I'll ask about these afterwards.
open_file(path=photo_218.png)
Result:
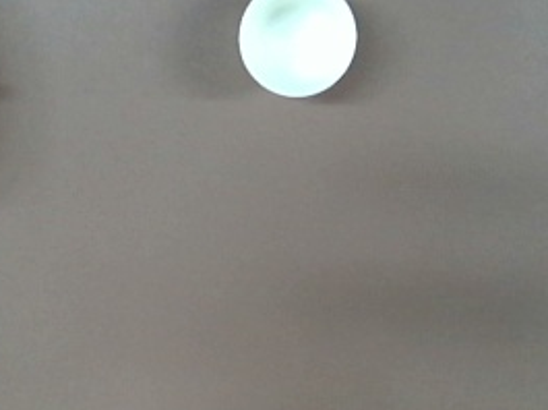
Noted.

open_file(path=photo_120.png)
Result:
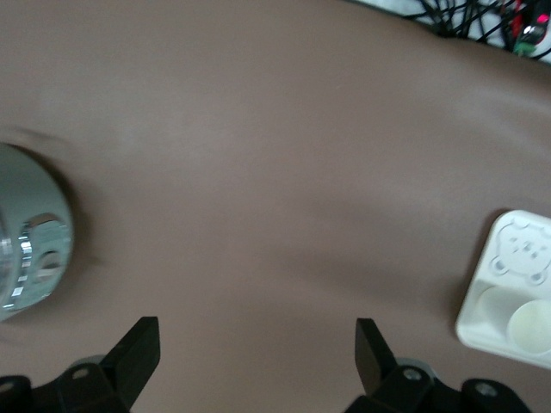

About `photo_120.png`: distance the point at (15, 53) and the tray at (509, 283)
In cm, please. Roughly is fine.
approx 80 centimeters
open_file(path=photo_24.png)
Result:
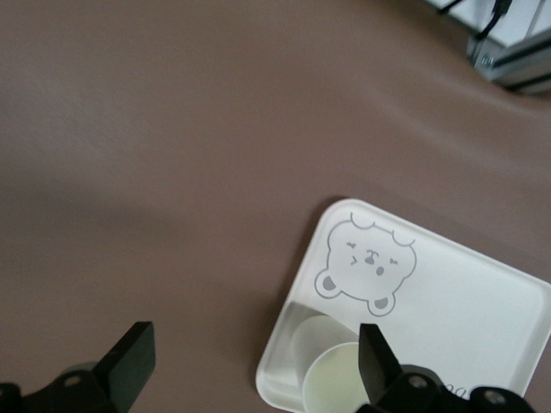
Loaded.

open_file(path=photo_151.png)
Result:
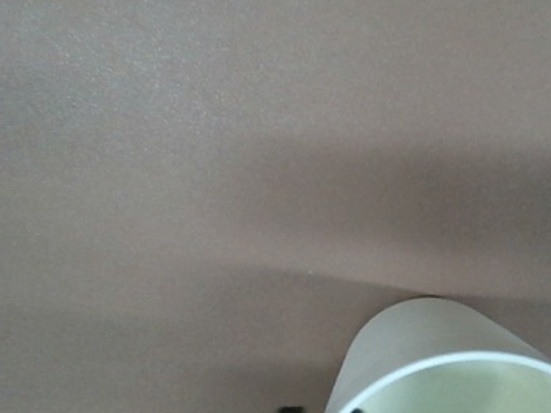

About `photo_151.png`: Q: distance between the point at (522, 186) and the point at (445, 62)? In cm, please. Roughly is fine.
~5 centimeters
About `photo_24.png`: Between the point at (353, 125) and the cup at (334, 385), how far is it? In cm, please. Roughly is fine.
That's roughly 23 centimeters.
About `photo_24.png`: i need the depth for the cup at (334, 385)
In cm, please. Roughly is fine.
Close to 26 centimeters.
